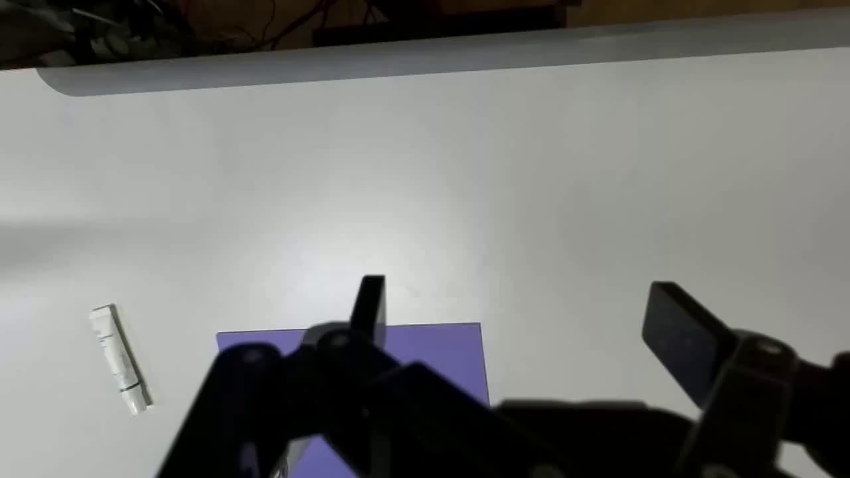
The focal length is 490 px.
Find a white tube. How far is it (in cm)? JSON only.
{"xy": [101, 316], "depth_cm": 61.7}
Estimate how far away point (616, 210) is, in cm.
49.3
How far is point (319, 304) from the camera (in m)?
0.57
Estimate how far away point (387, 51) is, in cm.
49.3
